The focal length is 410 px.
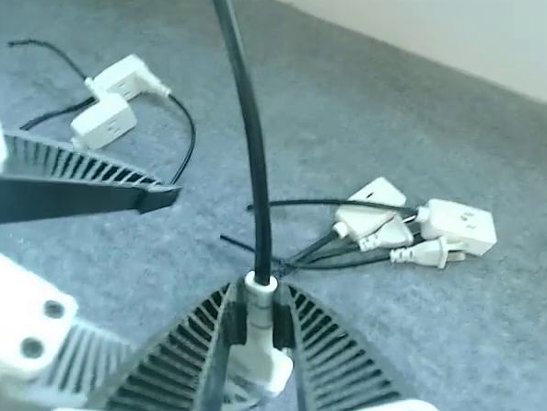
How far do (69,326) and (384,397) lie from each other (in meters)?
0.07

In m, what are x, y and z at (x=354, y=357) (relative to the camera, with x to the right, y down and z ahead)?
(0.018, 0.033, 0.090)

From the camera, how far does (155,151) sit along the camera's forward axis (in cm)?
36.6

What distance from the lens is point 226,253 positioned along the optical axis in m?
0.31

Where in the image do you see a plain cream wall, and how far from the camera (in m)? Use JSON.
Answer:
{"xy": [463, 33], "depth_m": 0.409}

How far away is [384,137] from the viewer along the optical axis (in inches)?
14.60

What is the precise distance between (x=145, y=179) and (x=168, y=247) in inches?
6.58

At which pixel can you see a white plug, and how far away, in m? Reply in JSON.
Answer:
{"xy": [258, 359], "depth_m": 0.126}

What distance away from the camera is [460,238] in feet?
0.94

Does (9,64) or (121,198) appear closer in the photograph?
(121,198)

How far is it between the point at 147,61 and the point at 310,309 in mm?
399

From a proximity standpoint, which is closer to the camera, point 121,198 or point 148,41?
point 121,198

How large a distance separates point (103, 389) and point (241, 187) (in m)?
0.27

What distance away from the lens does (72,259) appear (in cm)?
30.8

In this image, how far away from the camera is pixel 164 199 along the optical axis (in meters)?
0.16

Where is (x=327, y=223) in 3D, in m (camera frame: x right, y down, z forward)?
(0.042, 0.014, 0.319)

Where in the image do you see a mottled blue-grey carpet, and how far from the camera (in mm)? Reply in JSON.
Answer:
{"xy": [508, 327], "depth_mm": 270}

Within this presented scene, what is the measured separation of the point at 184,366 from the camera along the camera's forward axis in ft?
0.29

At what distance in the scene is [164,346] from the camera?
0.09 metres

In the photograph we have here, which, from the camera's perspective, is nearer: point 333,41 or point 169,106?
point 169,106
